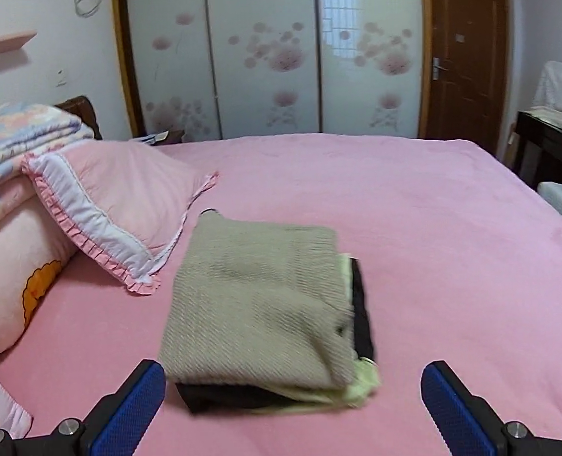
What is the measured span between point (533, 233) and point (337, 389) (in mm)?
701

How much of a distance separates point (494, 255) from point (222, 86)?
6.240 ft

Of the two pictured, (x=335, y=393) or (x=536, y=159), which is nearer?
(x=335, y=393)

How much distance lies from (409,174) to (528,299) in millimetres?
598

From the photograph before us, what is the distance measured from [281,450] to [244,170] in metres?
0.904

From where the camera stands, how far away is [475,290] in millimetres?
465

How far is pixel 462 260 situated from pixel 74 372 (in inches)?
29.57

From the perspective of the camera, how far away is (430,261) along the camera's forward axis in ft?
1.806

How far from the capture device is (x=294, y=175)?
0.971 metres

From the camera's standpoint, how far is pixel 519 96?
1960 mm

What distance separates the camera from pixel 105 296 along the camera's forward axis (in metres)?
0.527

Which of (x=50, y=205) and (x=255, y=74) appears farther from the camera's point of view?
(x=255, y=74)

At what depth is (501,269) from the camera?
19.95 inches

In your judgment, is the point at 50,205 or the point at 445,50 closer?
the point at 50,205

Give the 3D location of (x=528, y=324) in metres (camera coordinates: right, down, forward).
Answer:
(0.431, 0.147, 0.379)

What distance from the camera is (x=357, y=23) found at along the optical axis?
158.3cm

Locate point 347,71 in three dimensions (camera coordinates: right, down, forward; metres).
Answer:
(0.415, -1.034, 1.771)

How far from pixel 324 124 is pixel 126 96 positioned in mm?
1449

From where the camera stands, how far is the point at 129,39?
171.3cm

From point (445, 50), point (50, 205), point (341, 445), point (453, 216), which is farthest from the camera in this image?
point (445, 50)

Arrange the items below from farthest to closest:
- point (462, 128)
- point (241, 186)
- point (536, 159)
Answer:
point (462, 128) > point (536, 159) > point (241, 186)

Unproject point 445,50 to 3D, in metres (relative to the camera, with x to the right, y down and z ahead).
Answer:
(1.372, -1.610, 2.035)

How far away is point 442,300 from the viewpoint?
0.458 m
